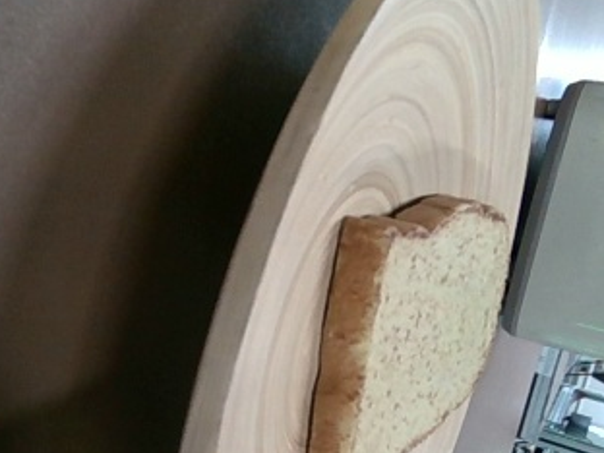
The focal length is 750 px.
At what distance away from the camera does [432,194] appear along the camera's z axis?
335mm

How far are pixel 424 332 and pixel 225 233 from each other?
12.3 centimetres

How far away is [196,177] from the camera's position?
0.648 feet

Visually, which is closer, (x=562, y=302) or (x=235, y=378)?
(x=235, y=378)

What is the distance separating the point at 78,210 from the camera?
0.522 ft

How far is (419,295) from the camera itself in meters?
0.29

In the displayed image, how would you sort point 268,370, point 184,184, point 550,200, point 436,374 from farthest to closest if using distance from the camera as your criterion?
1. point 550,200
2. point 436,374
3. point 268,370
4. point 184,184

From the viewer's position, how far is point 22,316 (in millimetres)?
149

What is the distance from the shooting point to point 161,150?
0.18 metres

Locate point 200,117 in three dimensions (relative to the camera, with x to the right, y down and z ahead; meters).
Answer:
(-0.026, -0.027, 0.194)

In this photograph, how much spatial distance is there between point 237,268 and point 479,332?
9.84 inches

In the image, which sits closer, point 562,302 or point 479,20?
point 479,20

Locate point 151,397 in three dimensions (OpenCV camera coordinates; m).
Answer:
(-0.041, 0.047, 0.198)

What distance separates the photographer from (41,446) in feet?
0.53

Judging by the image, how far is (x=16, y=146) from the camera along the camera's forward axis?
0.14 m

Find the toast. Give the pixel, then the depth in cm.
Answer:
(405, 337), 29.5 cm

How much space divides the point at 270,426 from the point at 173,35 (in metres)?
0.13

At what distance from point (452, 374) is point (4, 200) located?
0.850 feet
